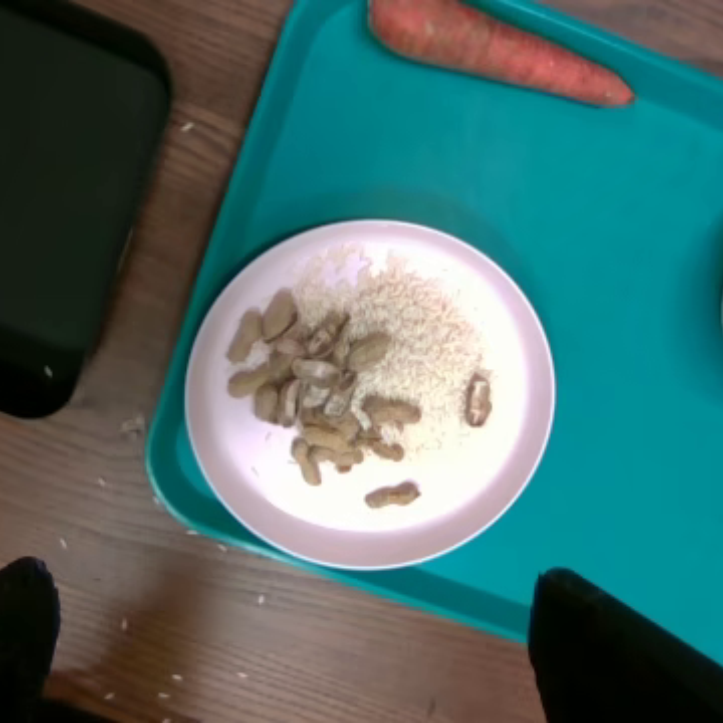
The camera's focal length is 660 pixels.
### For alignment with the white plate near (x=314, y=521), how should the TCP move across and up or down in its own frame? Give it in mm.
10mm to the right and 167mm down

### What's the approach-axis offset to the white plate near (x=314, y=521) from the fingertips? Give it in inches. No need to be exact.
Approx. 9in

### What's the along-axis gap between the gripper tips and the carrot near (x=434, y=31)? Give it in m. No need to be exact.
Approx. 0.24m

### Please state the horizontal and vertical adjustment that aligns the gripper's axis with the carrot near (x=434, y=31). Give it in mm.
60mm to the right and 78mm up

